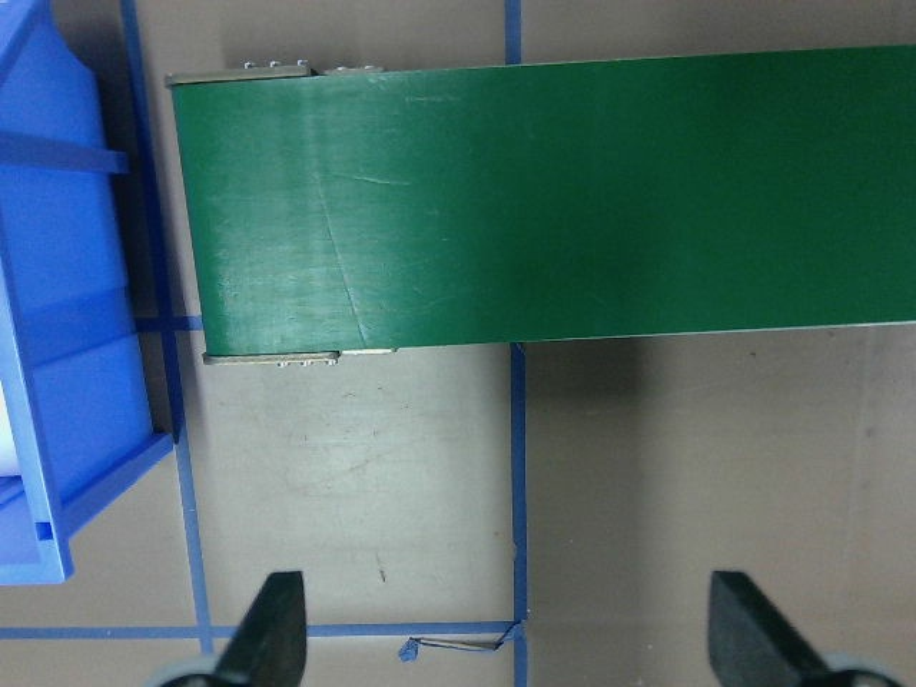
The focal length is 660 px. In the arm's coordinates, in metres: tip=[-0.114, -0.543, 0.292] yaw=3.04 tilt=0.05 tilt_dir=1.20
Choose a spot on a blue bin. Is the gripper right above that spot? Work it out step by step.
Blue bin: pixel (78, 440)
Spot straight below the gripper: (488, 359)
Error right in the picture ~ -0.235 m
Error up in the picture ~ -0.024 m
Picture right, in the arm's axes = (cos(yaw), sin(yaw)) = (cos(3.04), sin(3.04)) = (-0.995, 0.101)
Picture up, in the arm's axes = (-sin(yaw), cos(yaw)) = (-0.101, -0.995)
Move = error right * picture right + error up * picture up = -0.235 * (-0.995, 0.101) + (-0.024) * (-0.101, -0.995) = (0.236, 0.000) m
Target = tip + move = (-0.114, -0.543) + (0.236, 0.000) = (0.122, -0.543) m
Distance to move = sqrt(0.236**2 + 0.000**2) = 0.236 m
Lined up (within 0.02 m)? 0.236 >= 0.02, so no
